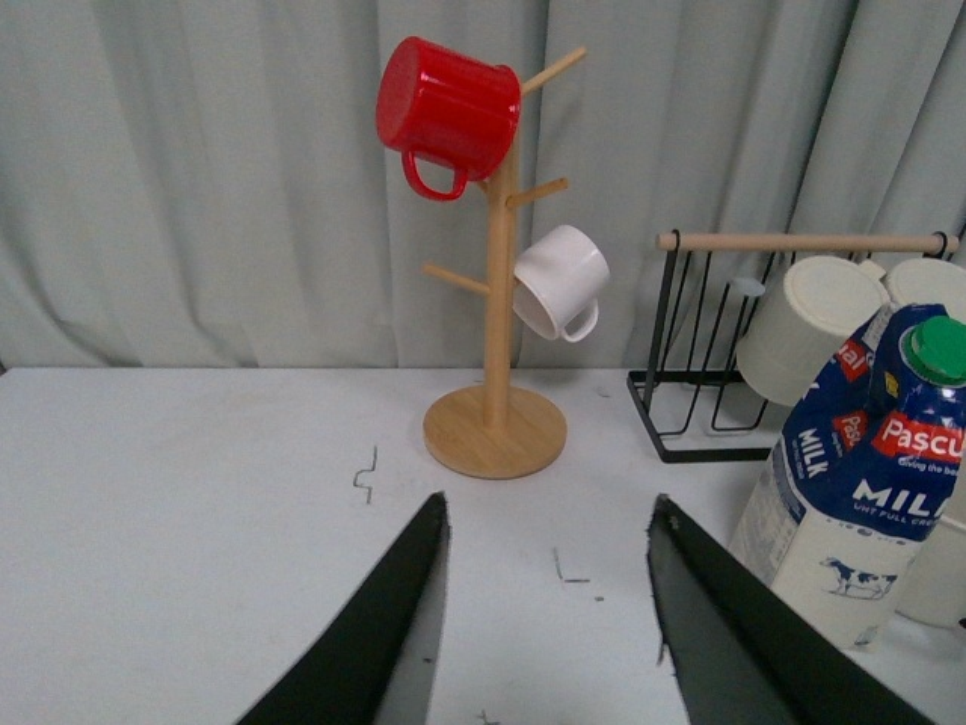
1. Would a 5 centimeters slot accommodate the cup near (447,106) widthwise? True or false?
False
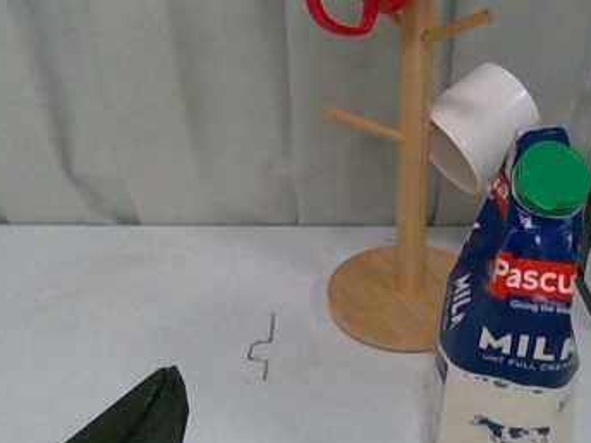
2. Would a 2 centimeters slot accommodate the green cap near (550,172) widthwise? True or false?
False
